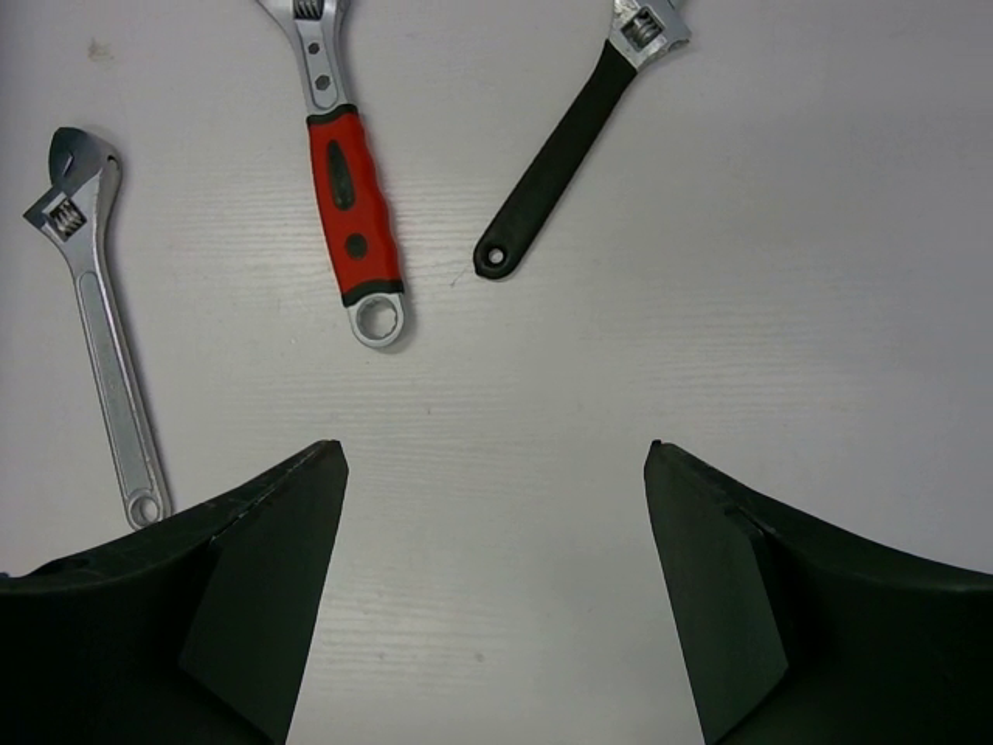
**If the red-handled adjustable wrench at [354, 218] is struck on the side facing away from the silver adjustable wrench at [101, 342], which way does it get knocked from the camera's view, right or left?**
left

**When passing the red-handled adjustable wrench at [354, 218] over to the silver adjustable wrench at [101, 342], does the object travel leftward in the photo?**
yes

